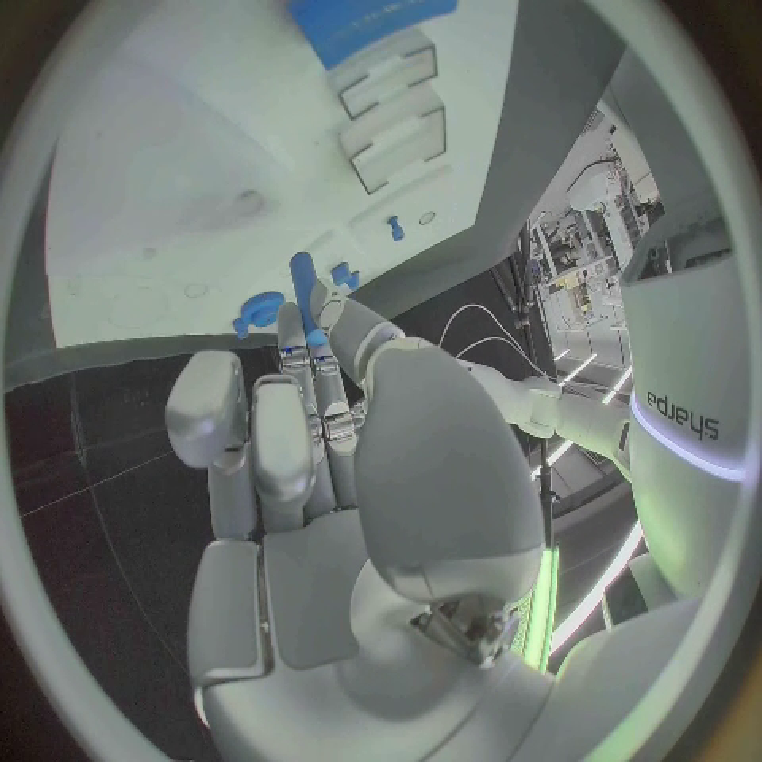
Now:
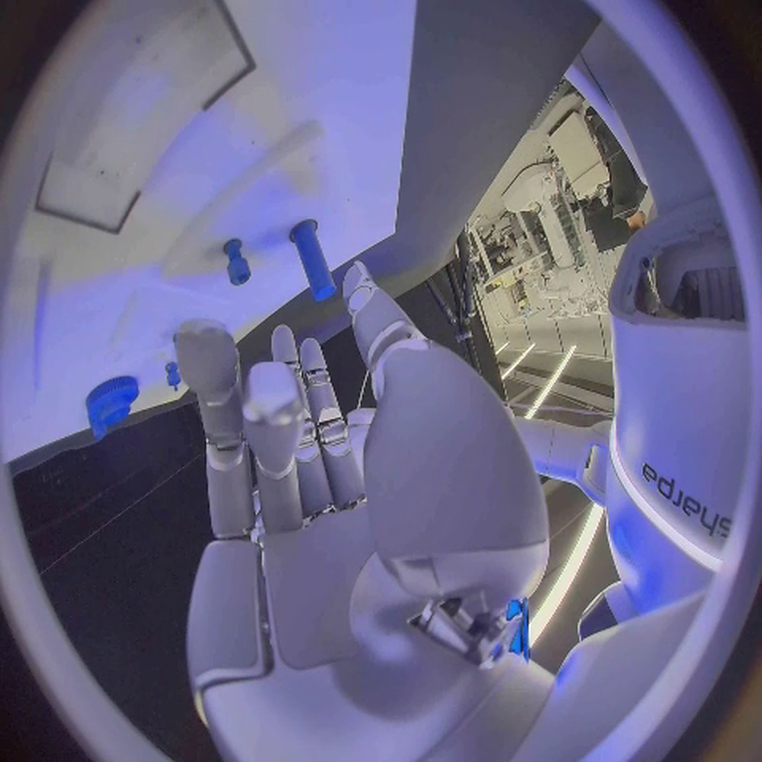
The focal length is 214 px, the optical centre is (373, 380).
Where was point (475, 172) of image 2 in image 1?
[529, 185]
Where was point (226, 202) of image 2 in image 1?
[397, 195]
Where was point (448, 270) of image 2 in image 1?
[510, 261]
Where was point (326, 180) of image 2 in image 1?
[442, 191]
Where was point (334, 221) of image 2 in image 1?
[439, 214]
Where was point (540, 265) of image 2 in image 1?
[605, 270]
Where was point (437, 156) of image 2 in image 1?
[503, 177]
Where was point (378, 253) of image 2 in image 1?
[456, 241]
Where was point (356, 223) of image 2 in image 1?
[451, 216]
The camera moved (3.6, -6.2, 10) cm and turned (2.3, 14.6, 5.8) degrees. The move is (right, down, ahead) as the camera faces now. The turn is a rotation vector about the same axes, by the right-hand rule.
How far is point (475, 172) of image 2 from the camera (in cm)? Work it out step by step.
Same point in image 1: (529, 185)
Lens distortion: too large to triangulate
Estimated depth: about 17.0 cm
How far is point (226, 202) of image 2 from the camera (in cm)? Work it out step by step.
Same point in image 1: (397, 195)
Lens distortion: too large to triangulate
Estimated depth: about 7.6 cm
